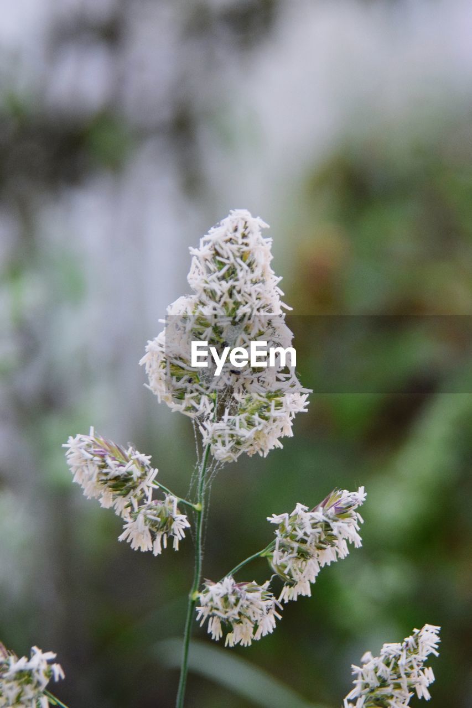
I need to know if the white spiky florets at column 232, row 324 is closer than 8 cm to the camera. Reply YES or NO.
NO
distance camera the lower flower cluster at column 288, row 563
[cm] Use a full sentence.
The lower flower cluster at column 288, row 563 lies at roughly 16.3 cm from the camera.
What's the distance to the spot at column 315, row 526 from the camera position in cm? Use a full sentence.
Relative to the camera, the spot at column 315, row 526 sits at a depth of 16.0 cm.
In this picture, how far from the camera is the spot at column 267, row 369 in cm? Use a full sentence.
The spot at column 267, row 369 is at a depth of 16.3 cm.
